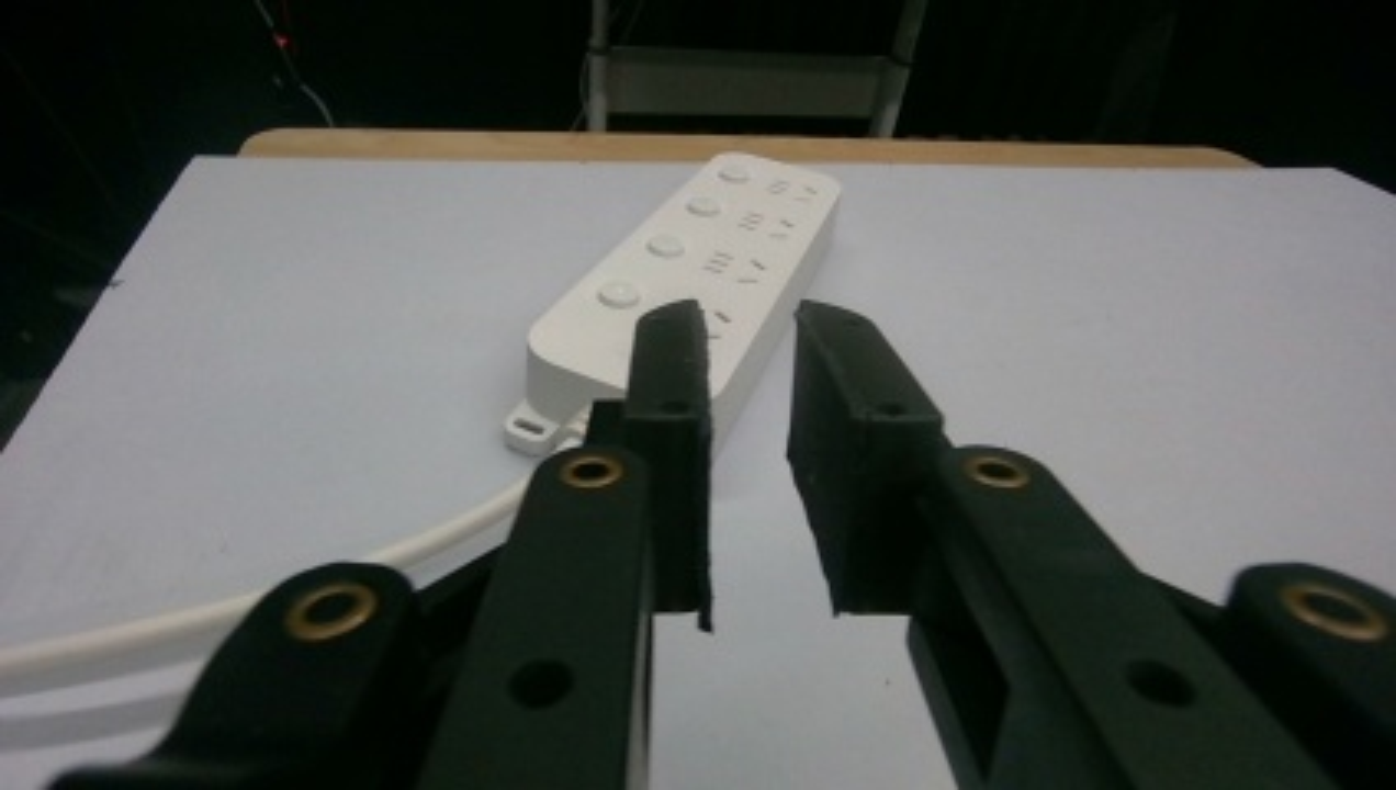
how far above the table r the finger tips Roughly 88 mm
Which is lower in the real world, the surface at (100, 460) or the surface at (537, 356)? The surface at (100, 460)
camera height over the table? Roughly 162 mm
